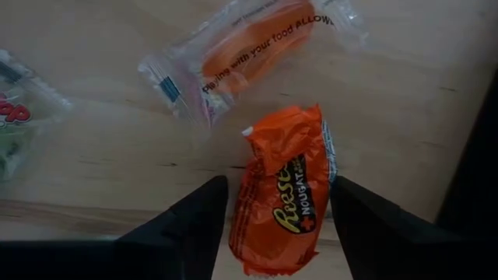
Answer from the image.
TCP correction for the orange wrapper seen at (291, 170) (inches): 0.2 right, then 0.5 up
